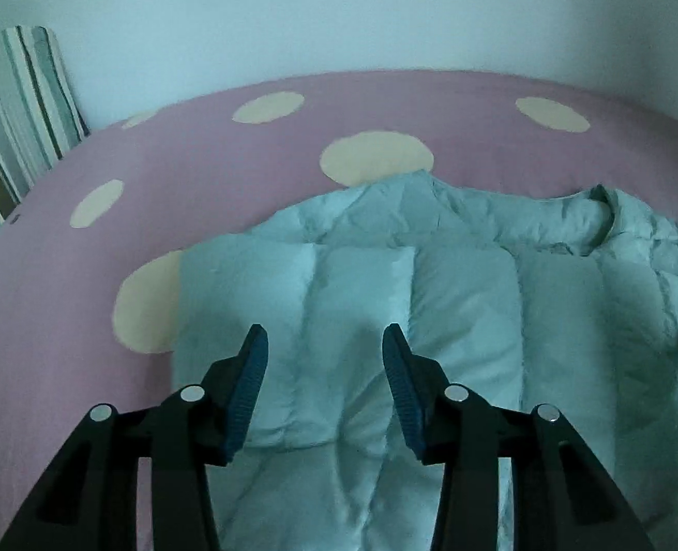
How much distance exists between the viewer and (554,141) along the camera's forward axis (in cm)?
27.9

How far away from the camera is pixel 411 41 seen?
41.3cm

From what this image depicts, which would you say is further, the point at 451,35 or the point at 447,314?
the point at 451,35

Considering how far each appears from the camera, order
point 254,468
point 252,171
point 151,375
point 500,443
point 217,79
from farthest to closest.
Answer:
point 217,79 > point 252,171 > point 151,375 > point 254,468 > point 500,443

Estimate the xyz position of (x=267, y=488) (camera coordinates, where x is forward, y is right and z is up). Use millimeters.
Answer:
(121, -31, -99)

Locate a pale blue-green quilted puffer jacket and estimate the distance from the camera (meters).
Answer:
(455,313), 0.164 meters

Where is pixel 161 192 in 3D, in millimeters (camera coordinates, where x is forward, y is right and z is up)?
(319, -205, 93)

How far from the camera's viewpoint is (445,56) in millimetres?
422

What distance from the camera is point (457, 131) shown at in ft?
1.00

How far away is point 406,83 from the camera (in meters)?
0.40

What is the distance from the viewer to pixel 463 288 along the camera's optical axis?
17.2 cm

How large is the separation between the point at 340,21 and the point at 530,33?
32.8 cm

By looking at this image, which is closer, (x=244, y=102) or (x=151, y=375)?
(x=151, y=375)

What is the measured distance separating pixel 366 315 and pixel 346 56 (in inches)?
19.13

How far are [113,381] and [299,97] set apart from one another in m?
0.42

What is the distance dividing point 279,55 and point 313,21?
93mm

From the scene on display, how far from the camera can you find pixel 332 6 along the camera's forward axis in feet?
1.27

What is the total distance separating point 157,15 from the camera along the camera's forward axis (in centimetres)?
39.8
